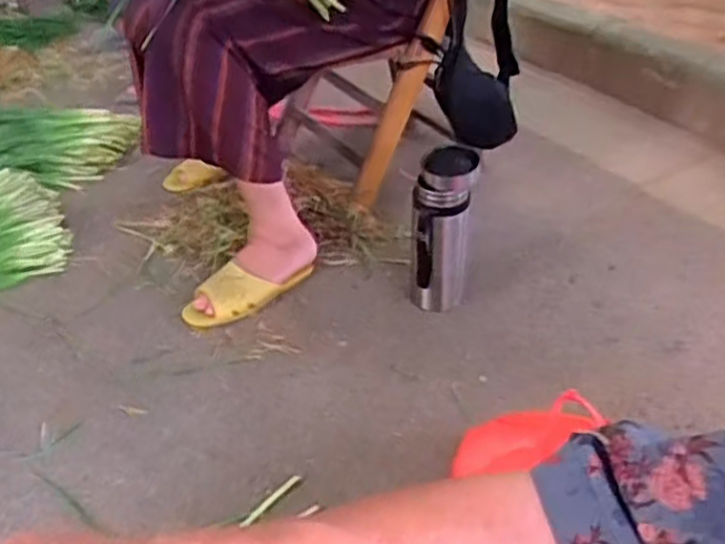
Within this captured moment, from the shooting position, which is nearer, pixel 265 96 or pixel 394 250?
pixel 265 96

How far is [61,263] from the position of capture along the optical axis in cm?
120.9

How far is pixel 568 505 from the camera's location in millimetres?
303

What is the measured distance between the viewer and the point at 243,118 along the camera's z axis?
3.415ft

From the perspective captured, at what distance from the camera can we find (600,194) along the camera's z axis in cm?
130.1

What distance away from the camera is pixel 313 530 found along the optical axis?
296mm

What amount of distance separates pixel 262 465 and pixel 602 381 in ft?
1.561

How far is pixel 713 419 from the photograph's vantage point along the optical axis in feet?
3.194

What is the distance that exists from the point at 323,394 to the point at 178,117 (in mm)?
459

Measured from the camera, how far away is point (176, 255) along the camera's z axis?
123.5 cm

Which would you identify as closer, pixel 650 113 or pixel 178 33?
pixel 178 33

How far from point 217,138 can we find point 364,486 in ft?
1.751

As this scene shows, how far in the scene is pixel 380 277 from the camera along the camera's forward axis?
3.892 feet

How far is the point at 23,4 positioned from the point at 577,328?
5.900ft

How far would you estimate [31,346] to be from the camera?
107.4 centimetres

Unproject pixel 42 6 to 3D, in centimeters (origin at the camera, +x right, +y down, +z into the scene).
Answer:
(-91.4, -75.9, 203.2)

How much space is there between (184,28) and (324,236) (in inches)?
16.56

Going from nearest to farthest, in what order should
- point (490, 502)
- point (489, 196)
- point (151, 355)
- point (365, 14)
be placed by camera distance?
point (490, 502)
point (365, 14)
point (151, 355)
point (489, 196)

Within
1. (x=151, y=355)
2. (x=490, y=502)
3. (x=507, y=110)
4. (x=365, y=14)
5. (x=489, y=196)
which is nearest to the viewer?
(x=490, y=502)

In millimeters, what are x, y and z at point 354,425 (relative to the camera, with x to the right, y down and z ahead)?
(-11, 204, 973)

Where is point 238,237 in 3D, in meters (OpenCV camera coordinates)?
(-0.213, -0.059, 1.234)

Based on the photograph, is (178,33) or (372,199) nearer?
(178,33)

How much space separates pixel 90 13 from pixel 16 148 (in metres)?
0.758
